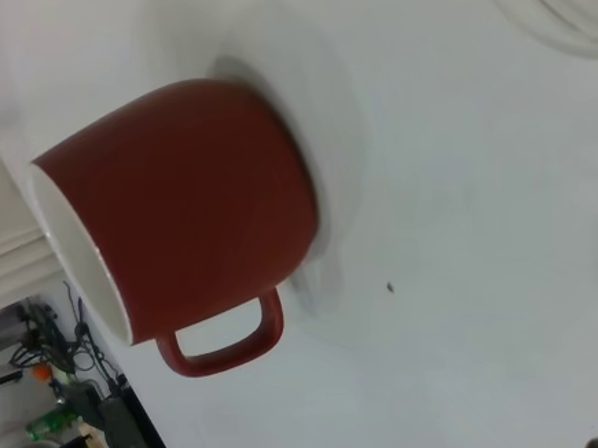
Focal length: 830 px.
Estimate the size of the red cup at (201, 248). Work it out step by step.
Physical size ≈ 12.6 cm
Endpoints: (126, 105), (258, 356)
Apparent size = √((258 - 126)² + (356 - 105)²) = 284 px
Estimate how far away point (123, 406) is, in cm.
139.7
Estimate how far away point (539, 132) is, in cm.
21.6
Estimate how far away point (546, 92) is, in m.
0.208
